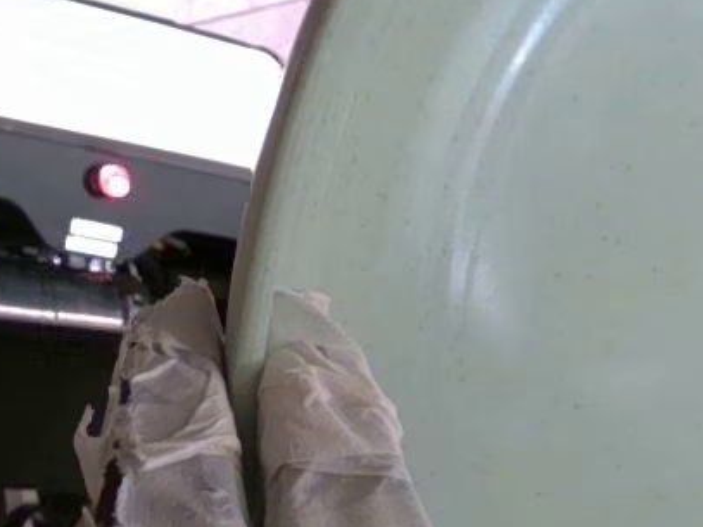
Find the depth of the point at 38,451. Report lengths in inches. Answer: 12.0 in.
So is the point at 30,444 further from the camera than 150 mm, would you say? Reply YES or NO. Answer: YES.
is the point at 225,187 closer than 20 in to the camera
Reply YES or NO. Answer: NO.
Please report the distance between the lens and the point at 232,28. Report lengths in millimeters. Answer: 1116 mm.
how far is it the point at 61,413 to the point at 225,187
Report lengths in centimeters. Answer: 57.4 cm.
